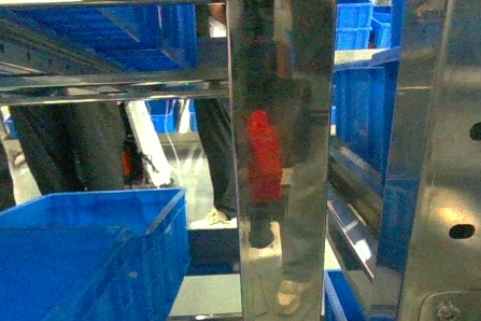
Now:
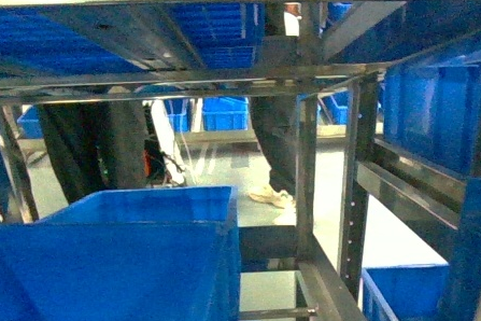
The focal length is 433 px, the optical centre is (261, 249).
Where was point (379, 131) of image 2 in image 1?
[333, 133]
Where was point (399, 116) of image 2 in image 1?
[346, 119]
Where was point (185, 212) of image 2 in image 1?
[137, 215]
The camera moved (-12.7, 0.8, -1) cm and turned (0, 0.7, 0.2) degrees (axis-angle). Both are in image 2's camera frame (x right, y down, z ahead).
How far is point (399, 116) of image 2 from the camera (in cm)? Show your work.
Same point in image 1: (346, 119)
Lens distortion: small
Without the rotation = (346, 119) rotated by (0, -0.7, -0.2) degrees = (340, 119)
Parallax in x = 340 - 399 = -59 px
Pixels from centre = 340 - 261 = 79 px
Depth = (focal length × move right - pixels from centre × move ahead) / parallax = (433 × (-12.7) - 79 × (-1)) / (-59) = (-5499.1 - (-79)) / (-59) = -5420.1 / (-59) = 91.9 cm
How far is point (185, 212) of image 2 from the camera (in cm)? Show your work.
Same point in image 1: (137, 215)
Lens distortion: small
Without the rotation = (137, 215) rotated by (0, -0.7, -0.2) degrees = (131, 215)
Parallax in x = 131 - 185 = -54 px
Pixels from centre = 131 - 261 = -130 px
Depth = (focal length × move right - pixels from centre × move ahead) / parallax = (433 × (-12.7) - (-130) × (-1)) / (-54) = (-5499.1 - 130) / (-54) = -5629.1 / (-54) = 104.2 cm
